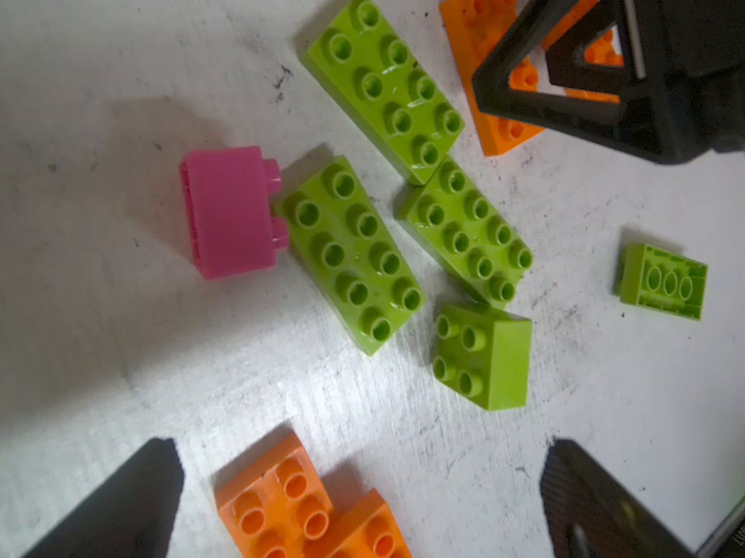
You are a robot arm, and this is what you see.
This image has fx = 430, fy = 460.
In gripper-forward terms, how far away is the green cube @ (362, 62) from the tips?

0.095 m ahead.

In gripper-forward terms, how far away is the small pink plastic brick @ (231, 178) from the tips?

0.041 m ahead.

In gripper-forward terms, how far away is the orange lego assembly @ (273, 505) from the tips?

0.024 m ahead.

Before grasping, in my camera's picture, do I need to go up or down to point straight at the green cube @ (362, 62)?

Move up in the image.

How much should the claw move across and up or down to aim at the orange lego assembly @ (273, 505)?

You'd go 0.029 m to the left and 0.054 m down.

